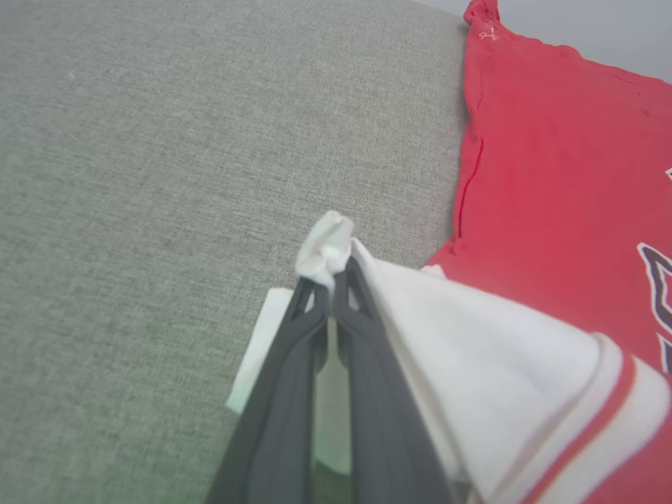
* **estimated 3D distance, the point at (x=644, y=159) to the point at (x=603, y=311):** 13.5 centimeters
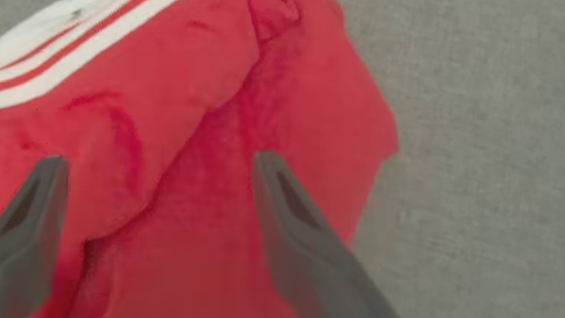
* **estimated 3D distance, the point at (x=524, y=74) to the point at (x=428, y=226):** 7.8 centimeters
